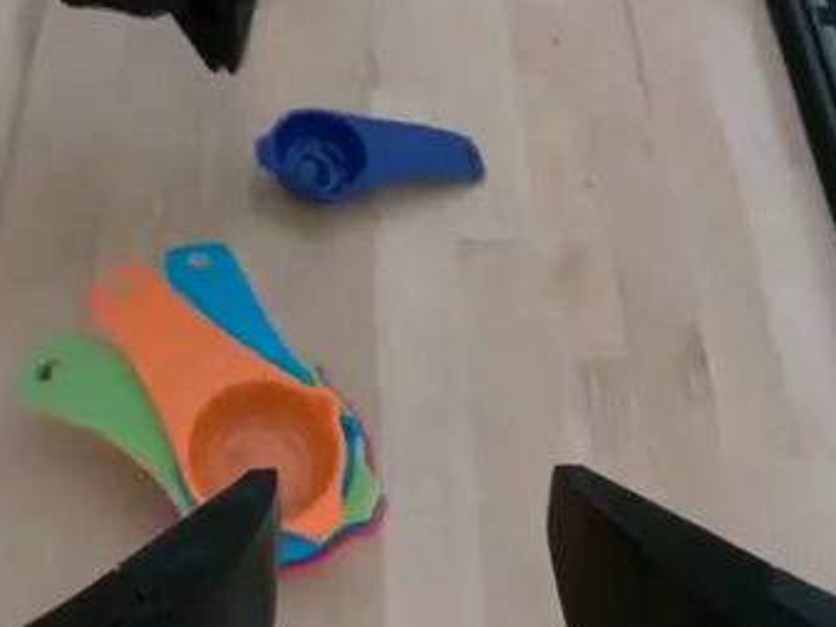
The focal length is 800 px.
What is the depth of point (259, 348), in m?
0.31
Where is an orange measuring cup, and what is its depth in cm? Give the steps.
Position in the image: (244, 417)
Opposite edges: (111, 341), (341, 498)
Apparent size = √((341 - 111)² + (498 - 341)²) = 278 px
Actual size ≈ 10.6 cm
Depth = focal length · actual size / apparent size = 800 · 10.6 / 278 = 30.5 cm
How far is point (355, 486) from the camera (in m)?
0.30
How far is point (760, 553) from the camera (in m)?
0.40
